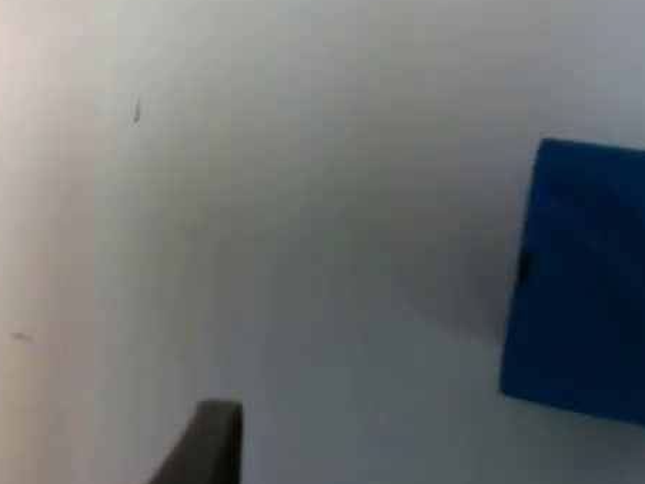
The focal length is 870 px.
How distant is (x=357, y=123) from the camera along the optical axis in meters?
0.221

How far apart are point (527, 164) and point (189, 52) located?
0.305 feet

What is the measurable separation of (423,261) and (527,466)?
2.13 inches

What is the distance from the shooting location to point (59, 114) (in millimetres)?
241

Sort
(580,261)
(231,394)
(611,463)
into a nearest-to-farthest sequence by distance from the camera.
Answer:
1. (580,261)
2. (611,463)
3. (231,394)

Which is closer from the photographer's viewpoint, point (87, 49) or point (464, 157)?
point (464, 157)

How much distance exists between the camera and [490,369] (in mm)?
214

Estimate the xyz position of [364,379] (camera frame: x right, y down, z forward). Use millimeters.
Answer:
(11, 35, 221)

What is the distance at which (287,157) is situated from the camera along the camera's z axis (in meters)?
0.225

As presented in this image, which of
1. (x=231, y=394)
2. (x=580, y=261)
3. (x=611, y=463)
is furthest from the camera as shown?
(x=231, y=394)

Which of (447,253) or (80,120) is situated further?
(80,120)

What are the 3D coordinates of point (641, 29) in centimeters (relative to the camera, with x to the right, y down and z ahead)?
(7.3, -4.9, 20.5)

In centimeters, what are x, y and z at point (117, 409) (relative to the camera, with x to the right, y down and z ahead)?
(-5.6, 4.6, 23.8)

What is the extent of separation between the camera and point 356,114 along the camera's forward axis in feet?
0.724

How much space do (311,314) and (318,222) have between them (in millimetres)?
24

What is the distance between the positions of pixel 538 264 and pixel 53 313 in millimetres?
141

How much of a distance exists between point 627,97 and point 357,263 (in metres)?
0.074

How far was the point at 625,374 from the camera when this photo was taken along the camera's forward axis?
15.8cm

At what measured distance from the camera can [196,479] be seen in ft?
0.307

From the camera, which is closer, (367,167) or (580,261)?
(580,261)

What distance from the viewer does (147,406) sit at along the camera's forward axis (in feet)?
0.773

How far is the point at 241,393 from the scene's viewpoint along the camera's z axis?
229mm
